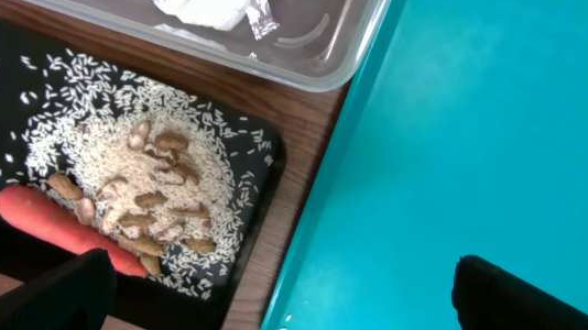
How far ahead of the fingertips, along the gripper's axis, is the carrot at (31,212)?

Roughly 157 millimetres.

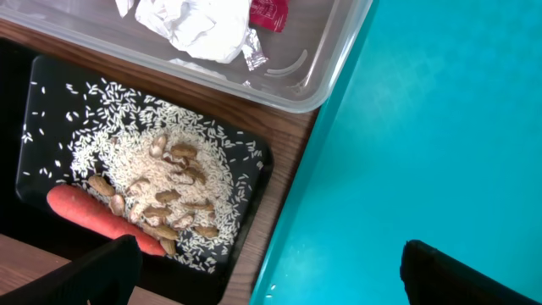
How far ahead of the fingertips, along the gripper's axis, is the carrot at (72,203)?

Roughly 156 millimetres.

